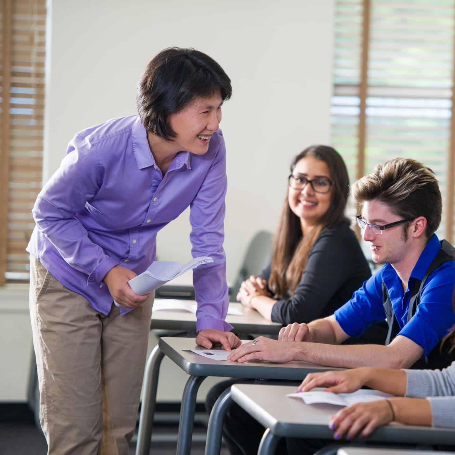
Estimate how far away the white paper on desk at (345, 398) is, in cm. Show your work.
Endpoints: (288, 396), (387, 394)
Real size ≈ 17.7 cm
Size in pixels = √((387 - 288)² + (396 - 394)²) = 99 px
Focal length ≈ 1690 px
Depth = focal length · real size / size in pixels = 1690 · 17.7 / 99 = 302.2 cm
